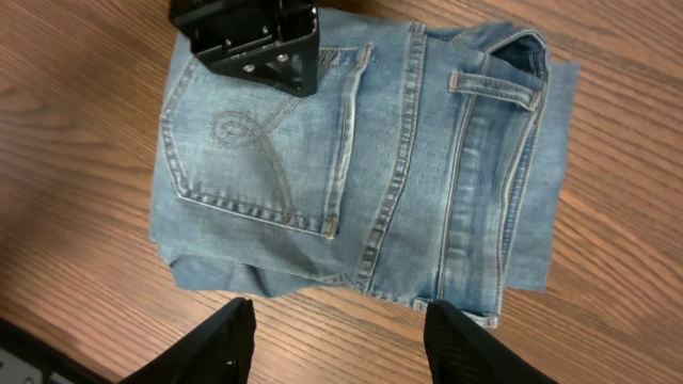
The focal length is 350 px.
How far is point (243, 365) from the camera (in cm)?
8.8
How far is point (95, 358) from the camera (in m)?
0.330
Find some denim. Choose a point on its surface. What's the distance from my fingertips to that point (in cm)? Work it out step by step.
Where the fingertips would meet: at (337, 317), depth: about 9.5 cm
Denim: at (370, 187), depth: about 24.3 cm
Ahead = object depth - fingertip depth = 24.3 - 9.5 = 14.8 cm
Right of the fingertips: about 2.3 cm
Down from the fingertips: about -3.7 cm
Straight-line distance = sqrt(ahead^2 + right^2 + down^2) = sqrt(14.8^2 + 2.3^2 + (-3.7)^2) = 15.4 cm
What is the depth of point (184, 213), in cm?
25.3
